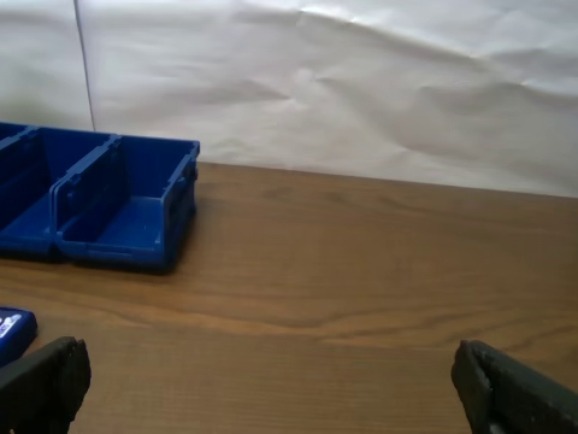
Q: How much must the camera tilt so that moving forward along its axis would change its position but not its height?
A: Approx. 30°.
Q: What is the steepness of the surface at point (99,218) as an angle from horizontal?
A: Approx. 88°.
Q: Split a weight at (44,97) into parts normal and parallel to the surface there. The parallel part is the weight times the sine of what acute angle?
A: Approx. 89°.
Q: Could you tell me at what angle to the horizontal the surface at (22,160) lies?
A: Approx. 88°.
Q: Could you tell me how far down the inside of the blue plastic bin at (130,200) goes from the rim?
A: Approx. 8.1cm.
